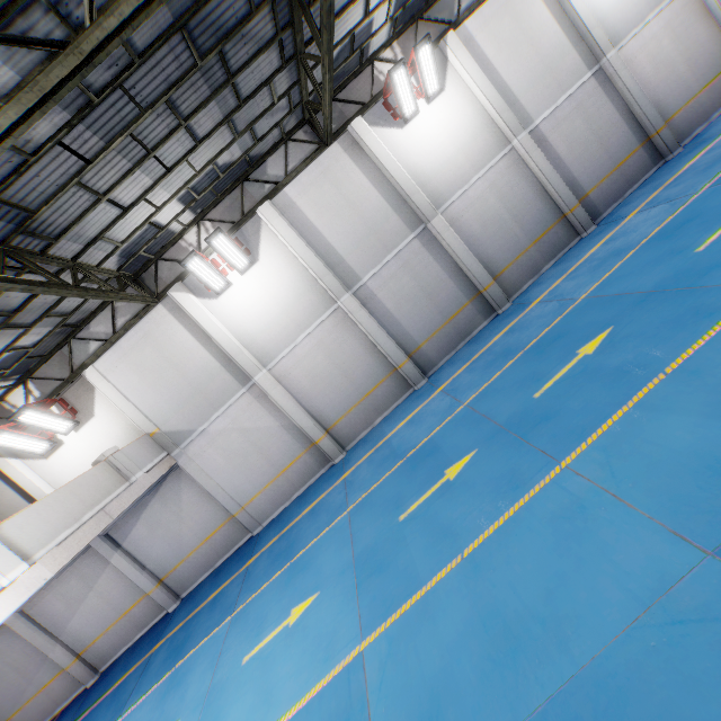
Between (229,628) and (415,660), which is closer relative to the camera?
(415,660)

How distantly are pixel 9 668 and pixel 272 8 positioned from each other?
2177cm

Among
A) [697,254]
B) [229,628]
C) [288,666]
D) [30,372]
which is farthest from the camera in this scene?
[30,372]

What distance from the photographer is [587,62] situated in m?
12.2

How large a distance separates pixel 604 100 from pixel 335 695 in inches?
698

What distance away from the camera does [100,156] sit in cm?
695

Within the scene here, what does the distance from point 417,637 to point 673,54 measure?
1898cm

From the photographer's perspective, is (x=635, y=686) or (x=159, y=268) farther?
(x=159, y=268)

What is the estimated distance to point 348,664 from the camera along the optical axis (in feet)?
17.3

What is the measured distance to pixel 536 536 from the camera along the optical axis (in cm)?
468

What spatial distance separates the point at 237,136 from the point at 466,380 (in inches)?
360

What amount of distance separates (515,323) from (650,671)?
9.11 metres

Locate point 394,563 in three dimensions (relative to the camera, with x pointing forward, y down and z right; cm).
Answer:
(627, 354, 60)

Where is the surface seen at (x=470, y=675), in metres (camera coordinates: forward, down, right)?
(3.93, 3.43, 1.20)

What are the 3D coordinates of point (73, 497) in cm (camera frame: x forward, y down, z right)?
(850, 323, -676)

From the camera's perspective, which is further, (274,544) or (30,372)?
(30,372)

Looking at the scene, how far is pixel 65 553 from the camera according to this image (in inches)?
286

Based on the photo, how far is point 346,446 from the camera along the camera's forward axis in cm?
1289

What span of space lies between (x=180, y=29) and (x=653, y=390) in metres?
9.47

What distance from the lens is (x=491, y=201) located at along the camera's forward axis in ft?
40.7

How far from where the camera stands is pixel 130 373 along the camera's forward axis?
39.3ft

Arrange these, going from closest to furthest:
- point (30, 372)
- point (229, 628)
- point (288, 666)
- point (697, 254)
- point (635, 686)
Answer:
point (635, 686) → point (288, 666) → point (697, 254) → point (229, 628) → point (30, 372)

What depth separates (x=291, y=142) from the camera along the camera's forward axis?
11.7m
